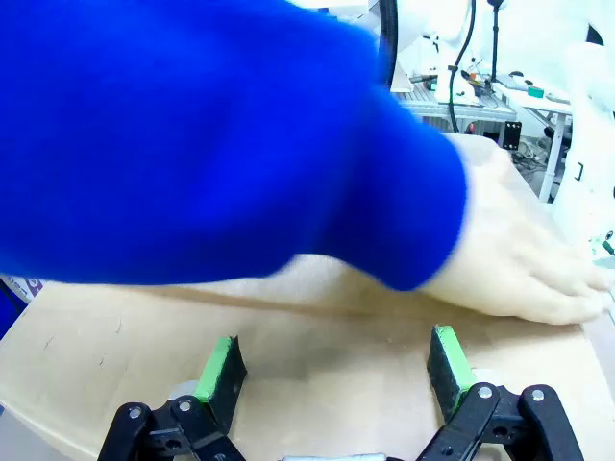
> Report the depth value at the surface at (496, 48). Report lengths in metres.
Approx. 1.63 m
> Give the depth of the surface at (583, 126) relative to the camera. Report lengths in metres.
Approx. 0.45 m
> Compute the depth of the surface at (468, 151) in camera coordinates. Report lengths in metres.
Approx. 0.61 m
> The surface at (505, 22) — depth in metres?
Approx. 2.45 m
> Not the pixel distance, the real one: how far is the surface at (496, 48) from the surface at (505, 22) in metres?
Approx. 1.43 m
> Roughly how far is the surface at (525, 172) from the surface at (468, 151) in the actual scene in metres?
Approx. 2.26 m
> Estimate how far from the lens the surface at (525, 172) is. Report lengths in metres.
Approx. 2.35 m
